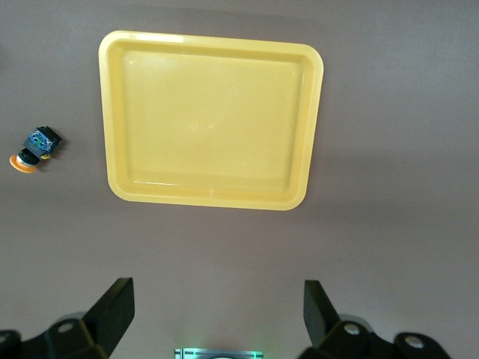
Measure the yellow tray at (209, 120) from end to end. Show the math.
Actual size ≈ 33.5 cm
Opposite edges: (102, 114), (315, 129)
Size in pixels = √((315 − 102)² + (129 − 114)²) = 214 px
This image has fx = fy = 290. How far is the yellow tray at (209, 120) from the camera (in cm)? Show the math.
Distance = focal length × actual size / size in pixels = 290 × 33.5 / 214 = 45.4 cm
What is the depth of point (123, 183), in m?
0.495
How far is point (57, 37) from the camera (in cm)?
44.1
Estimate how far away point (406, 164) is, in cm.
50.0
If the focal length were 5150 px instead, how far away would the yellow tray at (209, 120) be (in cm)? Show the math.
Distance = focal length × actual size / size in pixels = 5150 × 33.5 / 214 = 806.2 cm
